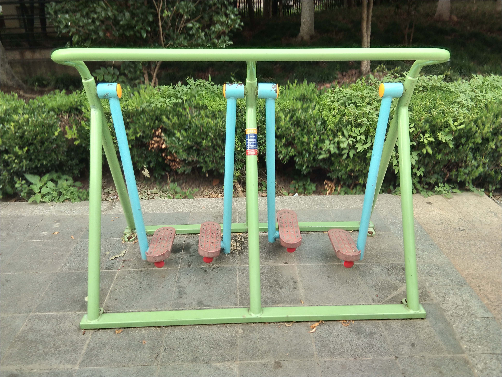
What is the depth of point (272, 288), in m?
2.247
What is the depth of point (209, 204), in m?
3.700
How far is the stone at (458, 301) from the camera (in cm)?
255.8
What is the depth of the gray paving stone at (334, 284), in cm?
227.5
